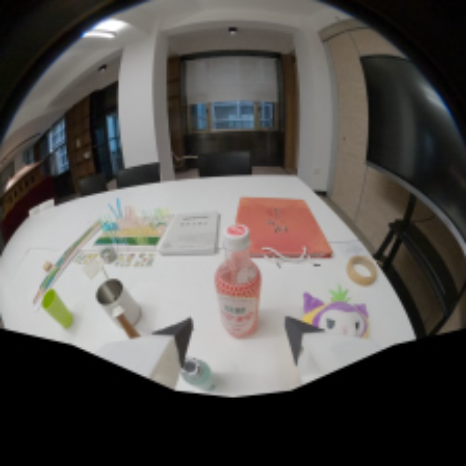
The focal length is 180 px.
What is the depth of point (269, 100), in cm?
356.2
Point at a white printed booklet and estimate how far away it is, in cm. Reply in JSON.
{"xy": [192, 231], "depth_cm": 58.6}
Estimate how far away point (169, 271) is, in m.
0.459
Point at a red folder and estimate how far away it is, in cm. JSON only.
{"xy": [279, 223], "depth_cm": 60.9}
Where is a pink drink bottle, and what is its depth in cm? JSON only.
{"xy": [236, 283], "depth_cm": 21.8}
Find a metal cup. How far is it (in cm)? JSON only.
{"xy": [117, 302], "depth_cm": 27.3}
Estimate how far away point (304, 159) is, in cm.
285.1
